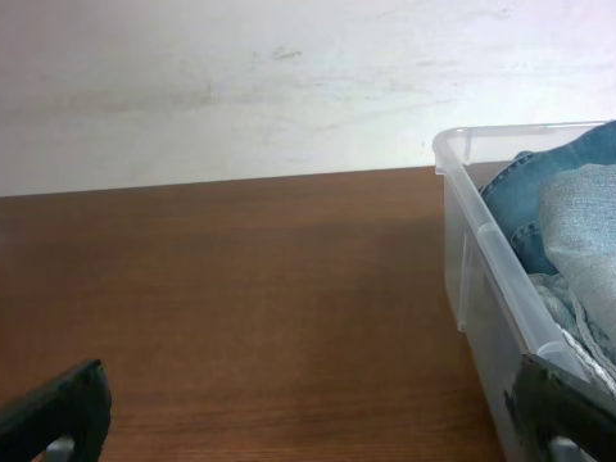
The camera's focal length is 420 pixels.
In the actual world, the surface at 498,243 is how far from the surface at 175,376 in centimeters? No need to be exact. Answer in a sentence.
As the crow flies, the surface at 498,243 to the surface at 175,376 is 25 cm.

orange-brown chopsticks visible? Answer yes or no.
No

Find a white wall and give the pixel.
223,77

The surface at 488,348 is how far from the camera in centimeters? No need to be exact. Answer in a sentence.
From where the picture was taken, the surface at 488,348 is about 26 cm away.

